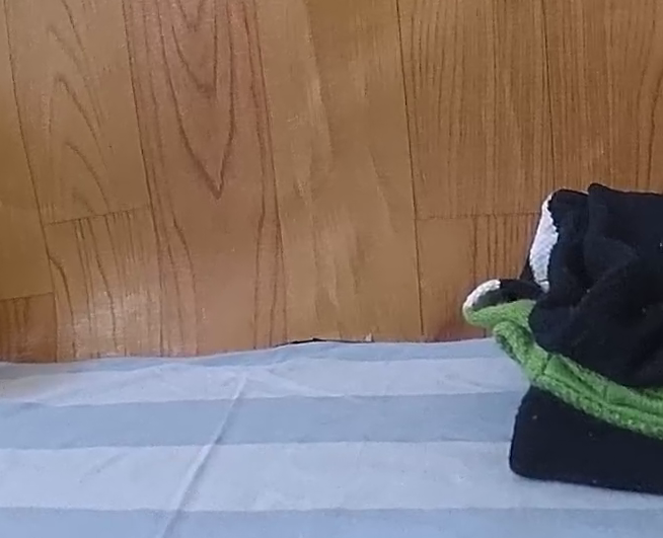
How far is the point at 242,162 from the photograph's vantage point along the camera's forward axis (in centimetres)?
48.0

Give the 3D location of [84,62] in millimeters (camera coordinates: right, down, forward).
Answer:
(-164, -142, 476)

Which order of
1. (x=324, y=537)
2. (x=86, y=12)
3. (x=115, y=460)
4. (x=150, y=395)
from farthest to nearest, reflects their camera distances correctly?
(x=86, y=12)
(x=150, y=395)
(x=115, y=460)
(x=324, y=537)

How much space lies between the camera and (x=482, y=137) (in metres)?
0.450

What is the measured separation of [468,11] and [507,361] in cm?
21.0

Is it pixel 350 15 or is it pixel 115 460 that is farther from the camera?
pixel 350 15

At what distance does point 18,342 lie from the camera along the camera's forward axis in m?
0.530

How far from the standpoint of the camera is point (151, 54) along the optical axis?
468 millimetres

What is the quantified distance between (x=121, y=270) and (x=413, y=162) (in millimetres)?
207

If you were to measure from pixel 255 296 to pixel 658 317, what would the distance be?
0.294 metres

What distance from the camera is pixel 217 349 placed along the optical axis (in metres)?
0.501

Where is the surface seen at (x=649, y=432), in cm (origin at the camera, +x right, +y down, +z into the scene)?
(11.3, 5.5, 24.9)

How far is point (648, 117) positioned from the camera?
0.427m

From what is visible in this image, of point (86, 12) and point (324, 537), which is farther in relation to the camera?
point (86, 12)

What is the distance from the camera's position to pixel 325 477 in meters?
0.293

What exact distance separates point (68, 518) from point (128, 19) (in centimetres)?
32.0

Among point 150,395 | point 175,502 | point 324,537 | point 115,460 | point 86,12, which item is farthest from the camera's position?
point 86,12

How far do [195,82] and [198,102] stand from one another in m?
0.013

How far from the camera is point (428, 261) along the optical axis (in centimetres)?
47.0

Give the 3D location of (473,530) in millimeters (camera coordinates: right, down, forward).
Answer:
(48, 88, 243)

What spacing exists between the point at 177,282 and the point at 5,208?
0.143 meters

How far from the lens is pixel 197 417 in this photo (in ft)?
1.224

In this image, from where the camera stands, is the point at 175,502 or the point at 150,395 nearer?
the point at 175,502
